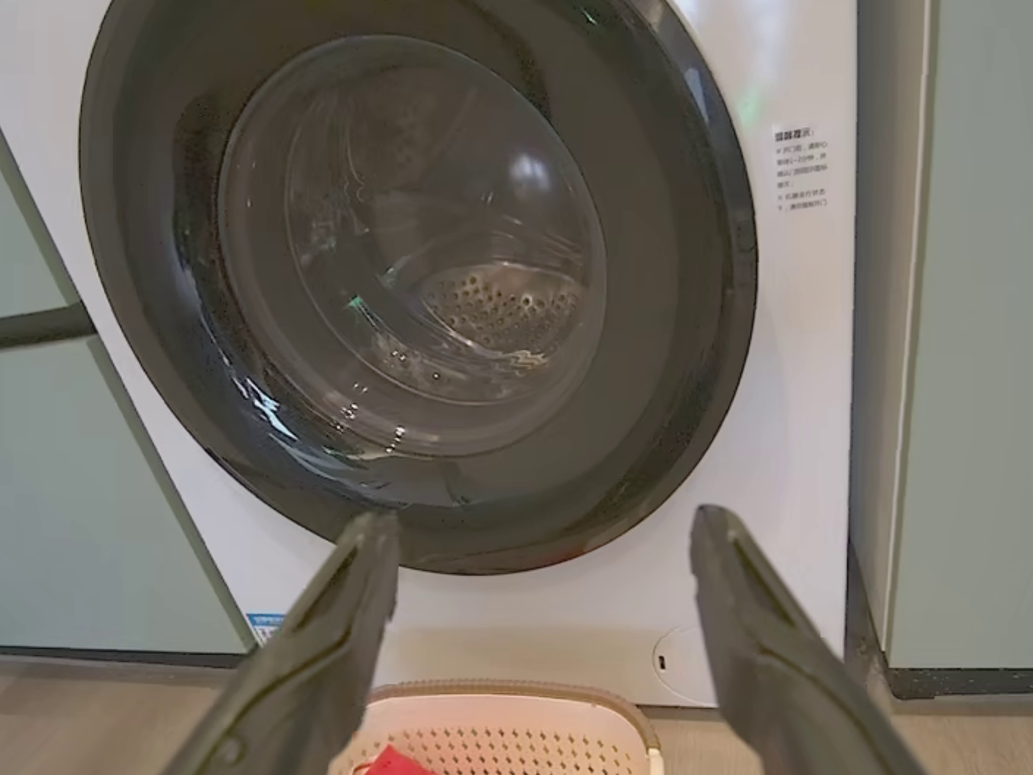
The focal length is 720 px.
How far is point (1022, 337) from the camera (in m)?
0.47
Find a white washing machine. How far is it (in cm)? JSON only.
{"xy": [425, 126], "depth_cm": 48.4}
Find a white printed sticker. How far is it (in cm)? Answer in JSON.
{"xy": [803, 156], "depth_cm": 43.0}
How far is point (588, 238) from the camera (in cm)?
48.6
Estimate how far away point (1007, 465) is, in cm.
51.0
